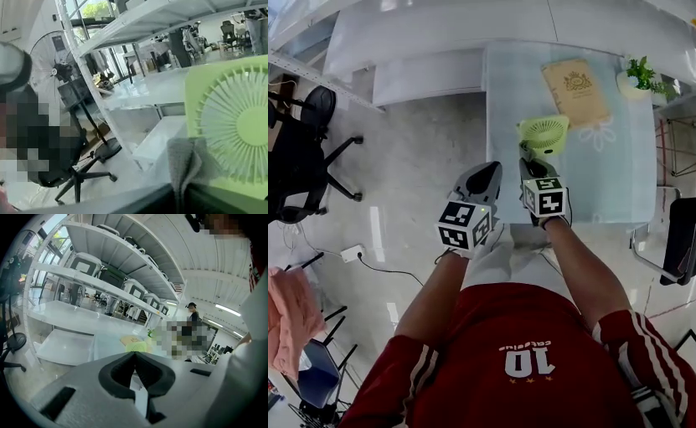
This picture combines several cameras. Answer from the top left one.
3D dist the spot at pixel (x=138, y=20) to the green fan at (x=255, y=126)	579 mm
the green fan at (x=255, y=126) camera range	82 mm
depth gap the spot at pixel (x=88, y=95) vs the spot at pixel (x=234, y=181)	3876 mm
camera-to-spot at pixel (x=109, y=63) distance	4620 mm
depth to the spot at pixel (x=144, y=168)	1158 mm
